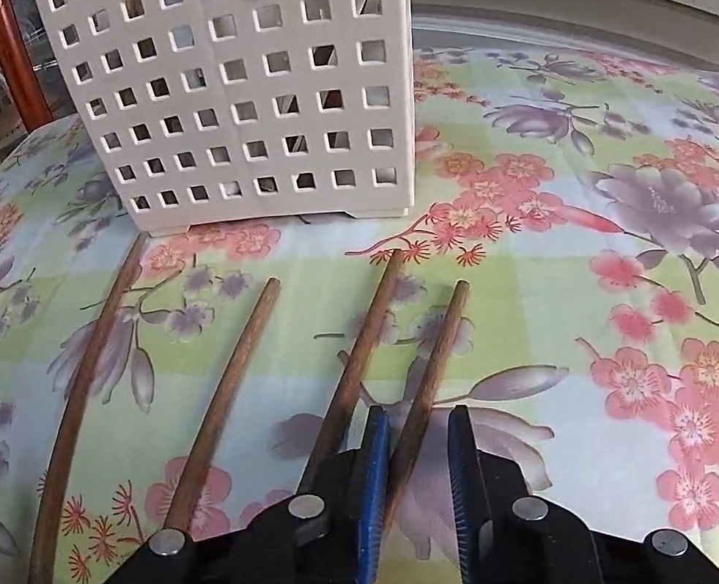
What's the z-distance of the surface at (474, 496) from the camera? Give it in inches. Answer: 3.1 inches
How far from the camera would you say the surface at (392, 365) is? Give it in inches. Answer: 5.9 inches
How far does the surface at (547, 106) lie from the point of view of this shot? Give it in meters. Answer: 0.263 meters
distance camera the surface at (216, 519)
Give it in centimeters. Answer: 12.0 centimeters
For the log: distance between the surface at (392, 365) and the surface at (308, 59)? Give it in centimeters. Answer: 11.0 centimeters
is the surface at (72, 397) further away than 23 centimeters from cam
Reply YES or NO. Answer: NO
